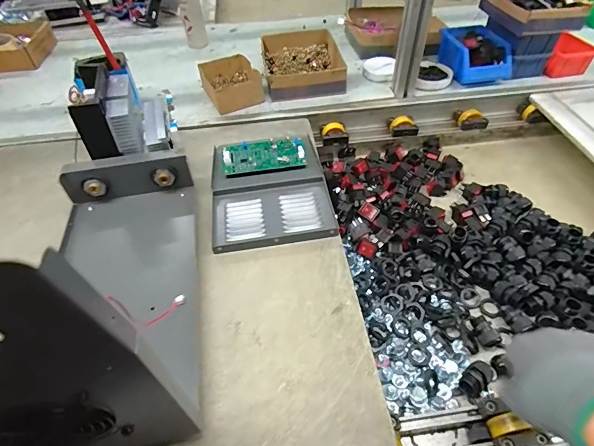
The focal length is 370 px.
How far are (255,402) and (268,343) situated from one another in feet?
0.214

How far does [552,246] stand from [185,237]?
55.5cm

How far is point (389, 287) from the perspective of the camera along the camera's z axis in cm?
52.8

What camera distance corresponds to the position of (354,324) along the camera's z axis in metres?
0.438

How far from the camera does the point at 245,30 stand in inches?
40.92

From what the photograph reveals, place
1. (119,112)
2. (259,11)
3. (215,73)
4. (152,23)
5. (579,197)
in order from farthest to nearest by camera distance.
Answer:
1. (259,11)
2. (152,23)
3. (215,73)
4. (579,197)
5. (119,112)

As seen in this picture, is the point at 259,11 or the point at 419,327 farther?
the point at 259,11

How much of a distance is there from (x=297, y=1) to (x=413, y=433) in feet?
4.870

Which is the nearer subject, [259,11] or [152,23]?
[152,23]

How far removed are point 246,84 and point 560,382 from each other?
676 mm

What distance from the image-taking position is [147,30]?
106.1 centimetres

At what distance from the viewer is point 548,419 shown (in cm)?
25.6

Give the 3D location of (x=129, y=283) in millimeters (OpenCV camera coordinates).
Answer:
(-207, 74, 456)

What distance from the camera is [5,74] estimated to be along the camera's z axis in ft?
2.894

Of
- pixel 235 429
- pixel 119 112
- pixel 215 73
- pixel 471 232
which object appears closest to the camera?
pixel 235 429

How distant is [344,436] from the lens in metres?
0.358

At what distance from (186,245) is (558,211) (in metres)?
0.654

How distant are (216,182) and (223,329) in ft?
0.811

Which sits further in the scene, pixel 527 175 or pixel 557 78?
pixel 557 78

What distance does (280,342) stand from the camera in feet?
1.397

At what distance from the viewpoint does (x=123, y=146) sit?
0.560 meters

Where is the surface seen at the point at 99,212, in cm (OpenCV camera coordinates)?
(-29.5, -1.6, 55.1)

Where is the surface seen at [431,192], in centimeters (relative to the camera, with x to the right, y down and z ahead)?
(24.5, -5.6, 67.0)
